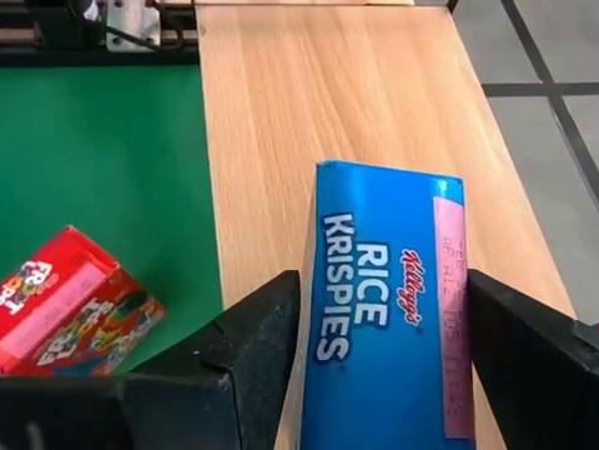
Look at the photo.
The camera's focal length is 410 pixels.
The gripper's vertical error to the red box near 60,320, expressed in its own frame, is 67 millimeters down.
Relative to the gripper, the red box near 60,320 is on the left.
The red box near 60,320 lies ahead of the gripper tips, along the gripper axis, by 83 millimeters.
